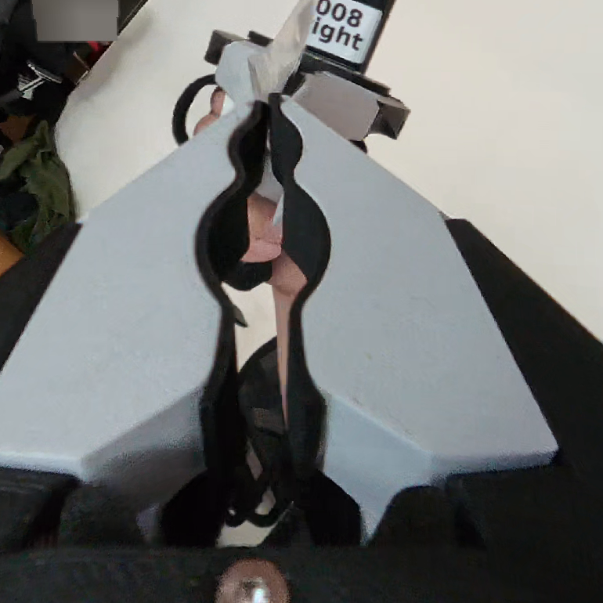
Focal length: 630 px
- Would you say point <531, 197> sits under 1m away from the camera? Yes or no?
- No
- Depth estimate for point <296, 124>, please.
- Roughly 0.115m.
- Is the separation between point <167, 466> and the camera under 0.1m? Yes or no?
- Yes
- Please estimate how far point <480, 185> lies from point <531, 197>.
- Estimated: 0.169m.
